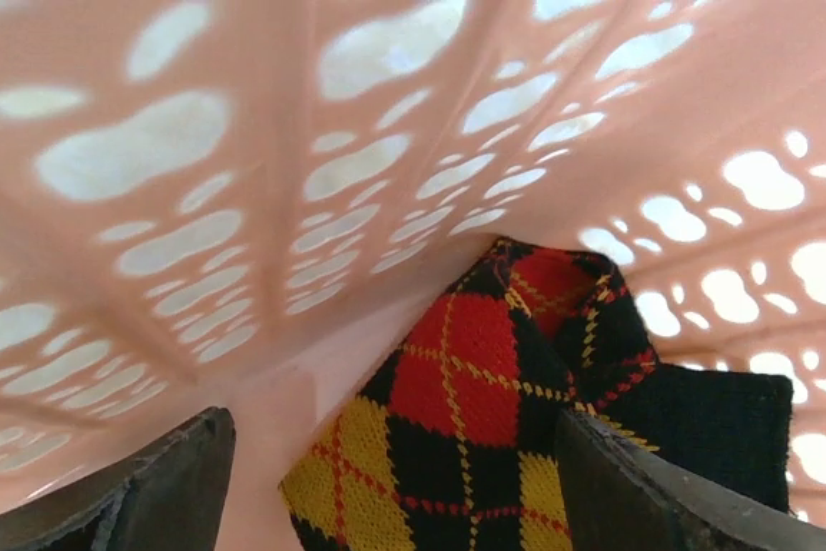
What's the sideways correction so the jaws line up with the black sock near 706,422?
right: 7.1 centimeters
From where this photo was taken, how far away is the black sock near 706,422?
13.9 centimeters
